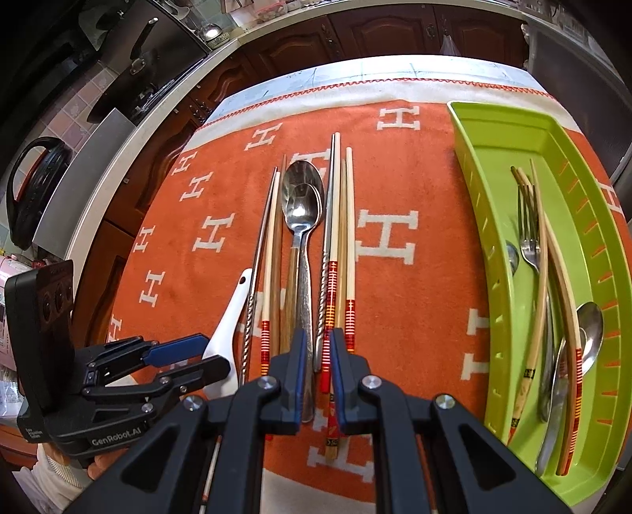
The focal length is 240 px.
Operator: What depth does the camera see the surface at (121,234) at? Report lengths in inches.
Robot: 14.6 inches.
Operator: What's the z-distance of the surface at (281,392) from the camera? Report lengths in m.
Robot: 0.078 metres.
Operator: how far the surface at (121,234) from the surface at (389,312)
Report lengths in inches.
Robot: 20.0 inches.
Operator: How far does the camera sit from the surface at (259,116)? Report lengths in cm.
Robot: 31.2 centimetres.
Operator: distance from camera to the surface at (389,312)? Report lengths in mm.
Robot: 151 millimetres.
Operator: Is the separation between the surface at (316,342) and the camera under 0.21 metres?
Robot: Yes.
